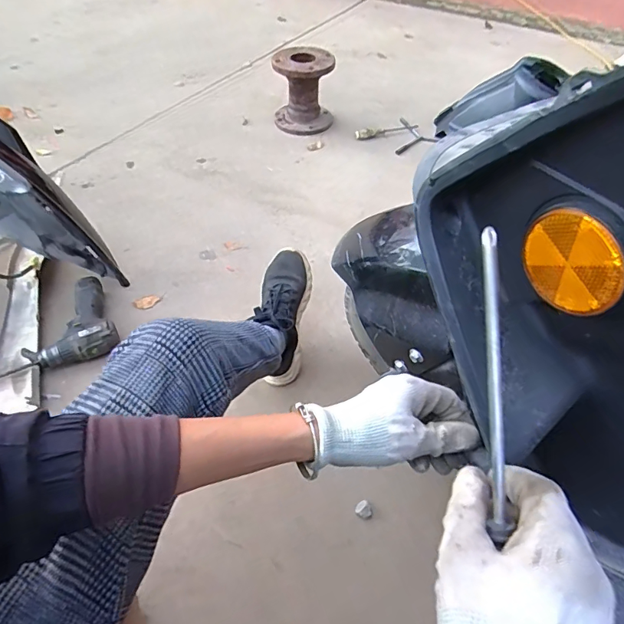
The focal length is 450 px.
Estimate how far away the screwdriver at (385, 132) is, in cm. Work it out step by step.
Edge pixels: (354, 135), (417, 128)
Actual span across the view ~ 18.8 cm
Span in the image = sqrt((417 - 354)**2 + (135 - 128)**2) = 63 px
Depth = focal length * actual span / span in the image = 450 * 18.8 / 63 = 134.3 cm
